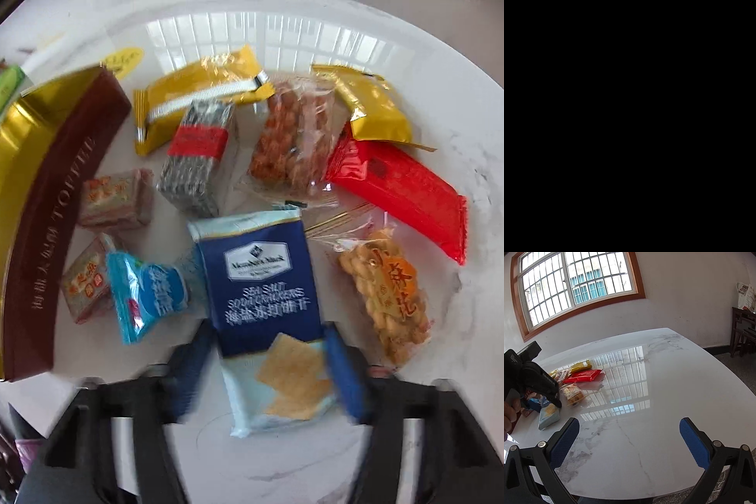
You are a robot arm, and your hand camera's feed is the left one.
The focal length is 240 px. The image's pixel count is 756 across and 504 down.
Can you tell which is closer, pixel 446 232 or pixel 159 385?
pixel 159 385

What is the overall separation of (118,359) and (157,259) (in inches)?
3.08

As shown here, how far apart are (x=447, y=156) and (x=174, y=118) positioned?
0.802 feet

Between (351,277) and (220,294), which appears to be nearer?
(220,294)

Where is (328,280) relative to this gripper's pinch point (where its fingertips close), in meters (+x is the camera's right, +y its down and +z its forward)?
(0.039, -0.023, 0.012)

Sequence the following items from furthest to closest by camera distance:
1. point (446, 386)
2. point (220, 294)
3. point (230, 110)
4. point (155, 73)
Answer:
point (155, 73), point (230, 110), point (220, 294), point (446, 386)

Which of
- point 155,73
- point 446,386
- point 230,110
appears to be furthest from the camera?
point 155,73

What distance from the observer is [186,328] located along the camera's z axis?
0.14 m

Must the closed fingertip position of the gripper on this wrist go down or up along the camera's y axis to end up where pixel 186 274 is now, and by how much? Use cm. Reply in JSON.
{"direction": "up", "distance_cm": 2.6}

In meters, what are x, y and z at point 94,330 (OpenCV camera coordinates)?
(-0.118, 0.056, 0.141)

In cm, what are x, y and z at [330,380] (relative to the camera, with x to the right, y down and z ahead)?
(3.9, 6.4, 10.2)

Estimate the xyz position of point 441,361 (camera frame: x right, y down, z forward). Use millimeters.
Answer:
(145, 83, 126)

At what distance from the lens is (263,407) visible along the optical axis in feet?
0.33

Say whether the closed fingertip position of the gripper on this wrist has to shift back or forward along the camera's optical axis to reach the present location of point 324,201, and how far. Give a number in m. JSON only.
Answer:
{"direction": "forward", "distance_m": 0.020}

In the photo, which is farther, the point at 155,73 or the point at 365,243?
the point at 155,73

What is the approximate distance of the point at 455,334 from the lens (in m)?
0.13

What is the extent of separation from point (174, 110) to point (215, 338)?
0.550ft

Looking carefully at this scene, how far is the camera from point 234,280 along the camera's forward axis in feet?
0.37

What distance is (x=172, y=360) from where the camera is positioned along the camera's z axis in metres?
0.08

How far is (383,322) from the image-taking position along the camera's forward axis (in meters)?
0.12

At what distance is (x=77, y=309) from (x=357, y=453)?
0.739 feet

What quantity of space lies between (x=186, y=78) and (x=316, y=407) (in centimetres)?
26.9

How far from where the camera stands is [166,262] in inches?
5.80

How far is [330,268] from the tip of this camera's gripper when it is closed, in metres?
0.05

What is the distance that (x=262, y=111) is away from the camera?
0.17 m

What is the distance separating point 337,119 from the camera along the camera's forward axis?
0.14m

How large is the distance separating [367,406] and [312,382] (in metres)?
0.05
